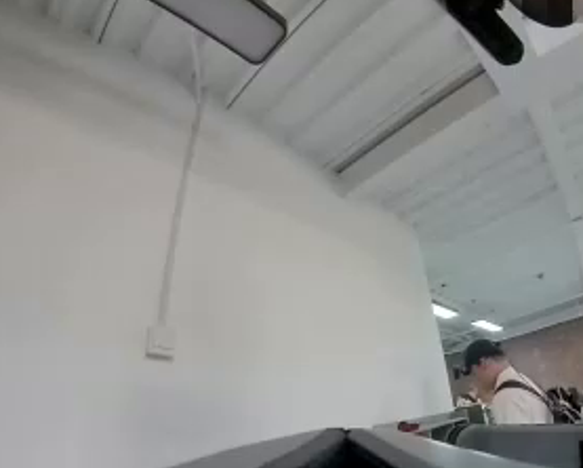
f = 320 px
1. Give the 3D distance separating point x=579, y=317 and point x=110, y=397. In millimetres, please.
Around 6798 mm, point to point.
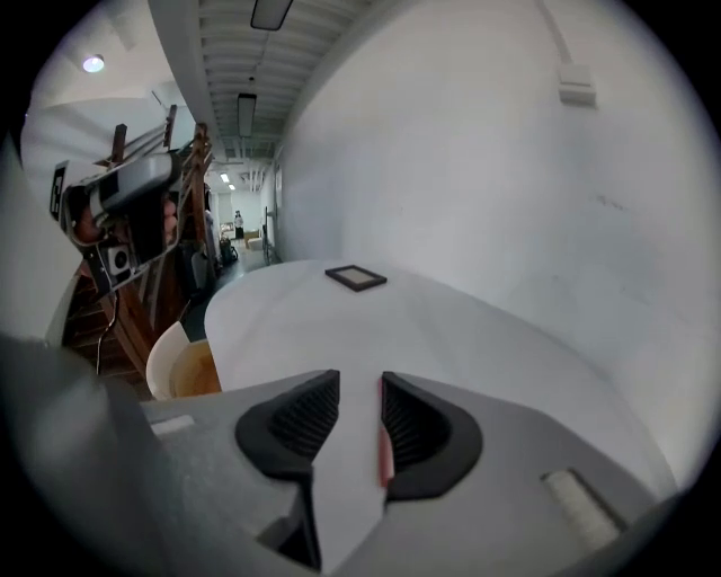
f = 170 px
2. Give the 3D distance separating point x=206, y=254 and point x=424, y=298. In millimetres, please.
Around 2638 mm, point to point.
